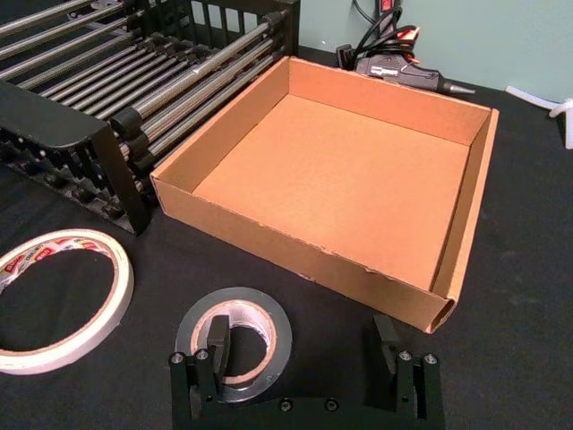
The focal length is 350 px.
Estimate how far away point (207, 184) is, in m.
0.28
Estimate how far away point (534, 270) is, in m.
0.23
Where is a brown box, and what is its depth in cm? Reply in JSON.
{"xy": [345, 176], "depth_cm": 29.0}
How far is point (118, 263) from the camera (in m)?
0.22
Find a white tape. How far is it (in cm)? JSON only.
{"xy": [66, 351], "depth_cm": 18.6}
